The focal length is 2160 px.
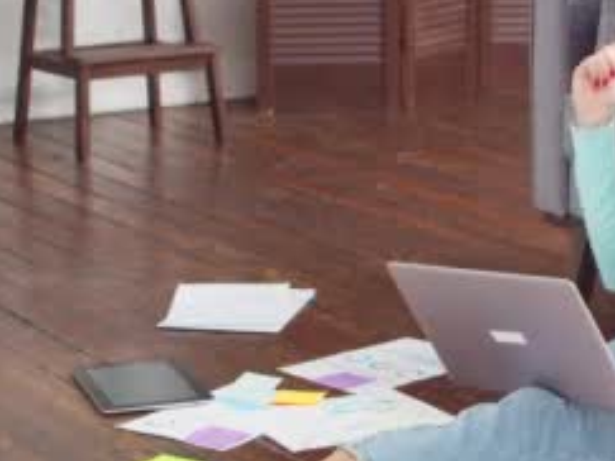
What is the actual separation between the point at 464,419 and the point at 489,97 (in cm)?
335

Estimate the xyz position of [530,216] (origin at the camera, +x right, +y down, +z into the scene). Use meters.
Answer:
(0.48, -0.03, 4.62)

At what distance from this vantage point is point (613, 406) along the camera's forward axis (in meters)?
2.73

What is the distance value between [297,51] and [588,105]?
2986 mm

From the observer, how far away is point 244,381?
352 centimetres

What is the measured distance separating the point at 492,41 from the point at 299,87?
58cm

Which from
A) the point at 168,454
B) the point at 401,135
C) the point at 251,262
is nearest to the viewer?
the point at 168,454

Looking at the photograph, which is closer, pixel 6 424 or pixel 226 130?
pixel 6 424

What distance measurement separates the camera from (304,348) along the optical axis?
3713 mm

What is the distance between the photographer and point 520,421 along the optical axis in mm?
2733

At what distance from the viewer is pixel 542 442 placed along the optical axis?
2.73 meters

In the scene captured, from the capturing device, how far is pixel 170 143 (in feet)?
17.9

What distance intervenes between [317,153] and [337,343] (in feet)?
5.31

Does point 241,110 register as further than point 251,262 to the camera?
Yes

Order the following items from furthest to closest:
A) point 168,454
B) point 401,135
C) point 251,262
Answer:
point 401,135 > point 251,262 > point 168,454

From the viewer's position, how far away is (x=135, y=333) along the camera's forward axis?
3828 mm

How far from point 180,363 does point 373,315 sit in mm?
422

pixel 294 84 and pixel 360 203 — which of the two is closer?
pixel 360 203

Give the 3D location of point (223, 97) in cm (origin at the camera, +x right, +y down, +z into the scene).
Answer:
(-22, -35, 578)

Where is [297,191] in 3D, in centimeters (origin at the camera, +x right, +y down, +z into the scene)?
(-2, -9, 489)

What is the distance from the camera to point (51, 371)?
3.61 m

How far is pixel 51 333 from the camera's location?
383 centimetres

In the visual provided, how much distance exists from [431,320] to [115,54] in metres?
2.56
